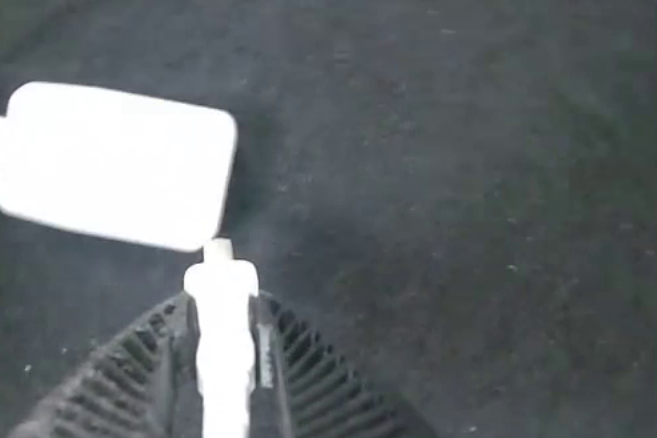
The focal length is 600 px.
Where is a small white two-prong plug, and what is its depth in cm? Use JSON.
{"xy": [220, 361], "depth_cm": 11.8}
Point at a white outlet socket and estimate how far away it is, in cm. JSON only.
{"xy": [109, 168], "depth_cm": 13.3}
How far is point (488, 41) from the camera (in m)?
0.150
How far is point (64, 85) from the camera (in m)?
0.148
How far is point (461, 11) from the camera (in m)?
0.149
